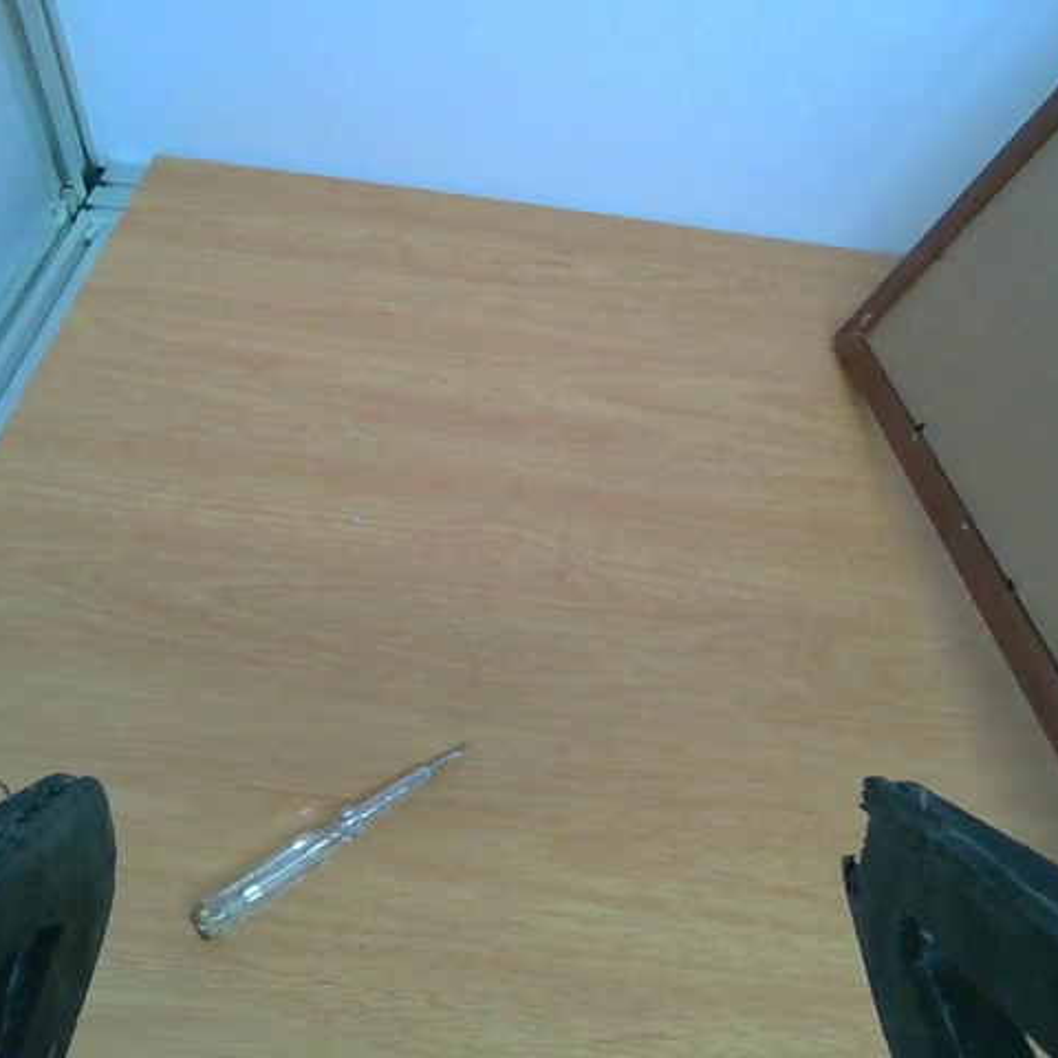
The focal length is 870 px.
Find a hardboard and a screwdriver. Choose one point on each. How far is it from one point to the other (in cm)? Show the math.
Hardboard: at (1023, 342), depth ≈ 44.3 cm
Screwdriver: at (234, 902), depth ≈ 33.7 cm
Difference in the image plane ≈ 45.0 cm
Depth difference = 44.3 - 33.7 = 10.6 cm
Straight-line distance = sqrt(difference in the image plane^2 + depth difference^2) = sqrt(45.0^2 + 10.6^2) = 46.2 cm
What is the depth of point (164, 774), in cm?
36.7
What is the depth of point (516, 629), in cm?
42.5
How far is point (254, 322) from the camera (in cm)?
53.5
